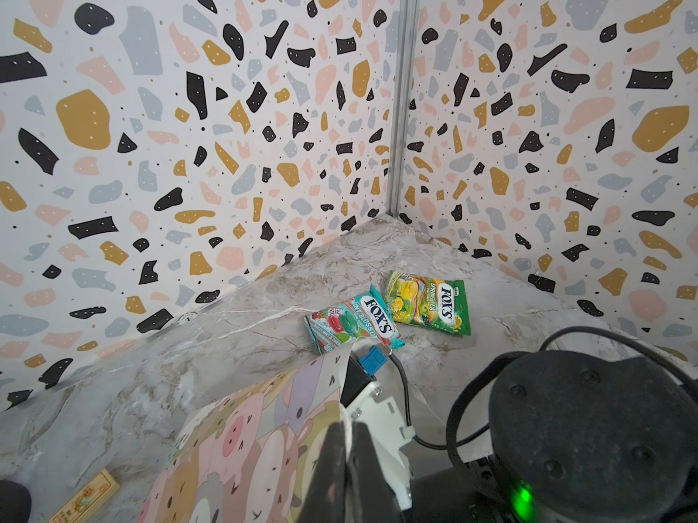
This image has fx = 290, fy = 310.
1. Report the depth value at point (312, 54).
~564mm
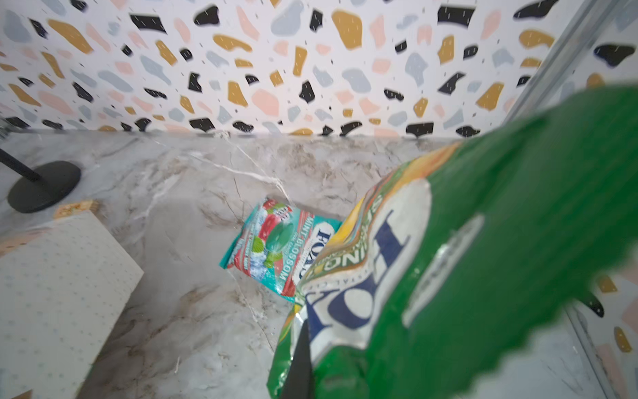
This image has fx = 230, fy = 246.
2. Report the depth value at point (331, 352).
~71mm
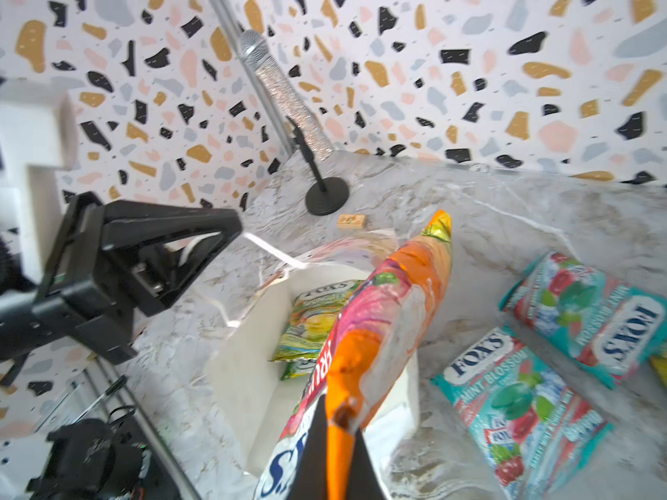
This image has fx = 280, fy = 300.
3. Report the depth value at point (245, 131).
~809mm
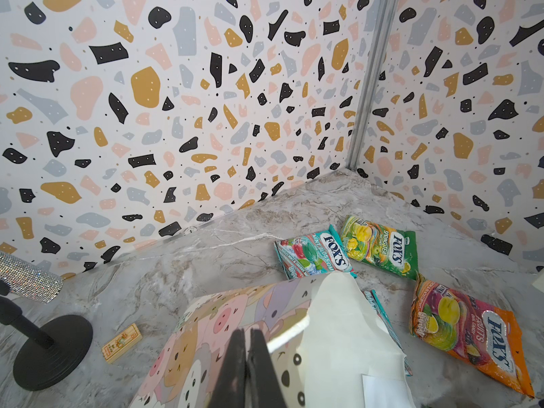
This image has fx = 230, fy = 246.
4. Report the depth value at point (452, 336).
~380mm
